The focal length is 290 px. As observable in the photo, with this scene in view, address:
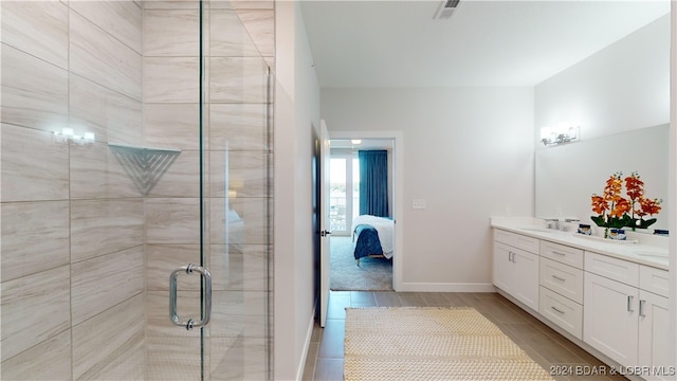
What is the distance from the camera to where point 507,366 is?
2.10 metres

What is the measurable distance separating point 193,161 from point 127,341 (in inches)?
41.8

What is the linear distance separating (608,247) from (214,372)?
2818 mm

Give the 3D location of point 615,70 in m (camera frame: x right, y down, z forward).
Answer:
(2.53, -1.10, 2.64)

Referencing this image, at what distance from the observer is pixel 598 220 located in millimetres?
2637

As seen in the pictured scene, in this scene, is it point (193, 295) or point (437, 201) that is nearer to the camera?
point (193, 295)

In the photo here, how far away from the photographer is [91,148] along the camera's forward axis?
140cm

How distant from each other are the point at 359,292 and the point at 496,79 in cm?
311

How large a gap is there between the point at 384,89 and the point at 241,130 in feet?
8.84

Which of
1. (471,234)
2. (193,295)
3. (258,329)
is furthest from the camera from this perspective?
(471,234)

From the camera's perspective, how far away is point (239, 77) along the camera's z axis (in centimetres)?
144

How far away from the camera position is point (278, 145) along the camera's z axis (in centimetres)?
177

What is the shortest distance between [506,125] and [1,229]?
4415 millimetres

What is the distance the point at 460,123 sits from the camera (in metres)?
3.73

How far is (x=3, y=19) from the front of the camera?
3.38ft

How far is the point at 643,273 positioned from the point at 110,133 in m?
3.24

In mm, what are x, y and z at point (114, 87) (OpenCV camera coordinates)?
(-1178, -543, 1520)

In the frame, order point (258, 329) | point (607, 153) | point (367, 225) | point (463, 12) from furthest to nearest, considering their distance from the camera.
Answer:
point (367, 225) > point (607, 153) > point (463, 12) > point (258, 329)

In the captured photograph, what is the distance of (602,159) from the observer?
2.77 metres

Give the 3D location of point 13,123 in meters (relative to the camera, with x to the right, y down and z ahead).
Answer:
(-1.19, -0.24, 1.05)

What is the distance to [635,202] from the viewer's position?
2412 mm

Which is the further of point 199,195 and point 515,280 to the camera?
point 515,280

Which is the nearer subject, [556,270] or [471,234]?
[556,270]
